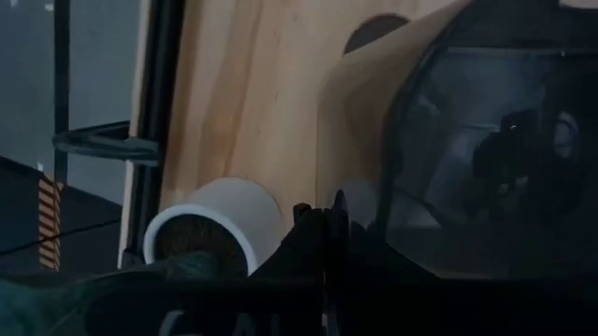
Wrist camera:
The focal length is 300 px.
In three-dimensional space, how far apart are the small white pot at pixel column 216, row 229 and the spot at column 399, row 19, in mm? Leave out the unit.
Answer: 210
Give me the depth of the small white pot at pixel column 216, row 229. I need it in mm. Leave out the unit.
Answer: 229
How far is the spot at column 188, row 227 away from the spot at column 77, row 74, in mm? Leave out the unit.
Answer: 1381
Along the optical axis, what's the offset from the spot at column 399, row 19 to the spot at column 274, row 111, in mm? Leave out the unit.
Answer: 39
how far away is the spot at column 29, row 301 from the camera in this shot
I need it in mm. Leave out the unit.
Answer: 129
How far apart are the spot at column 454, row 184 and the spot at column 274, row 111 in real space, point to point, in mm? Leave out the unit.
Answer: 164
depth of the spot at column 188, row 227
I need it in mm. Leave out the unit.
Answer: 234
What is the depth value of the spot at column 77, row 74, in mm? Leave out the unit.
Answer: 1236
